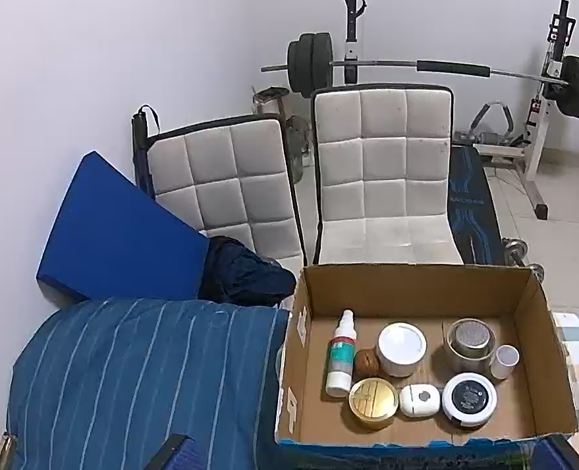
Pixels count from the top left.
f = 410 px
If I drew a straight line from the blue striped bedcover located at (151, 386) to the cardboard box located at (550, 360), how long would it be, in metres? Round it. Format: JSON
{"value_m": 0.56}
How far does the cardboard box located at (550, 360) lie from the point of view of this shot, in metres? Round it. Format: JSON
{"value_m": 0.41}
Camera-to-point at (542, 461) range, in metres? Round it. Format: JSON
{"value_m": 0.08}
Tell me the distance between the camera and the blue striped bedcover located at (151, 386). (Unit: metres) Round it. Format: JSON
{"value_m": 0.55}
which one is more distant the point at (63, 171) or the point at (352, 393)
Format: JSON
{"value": "point at (63, 171)"}
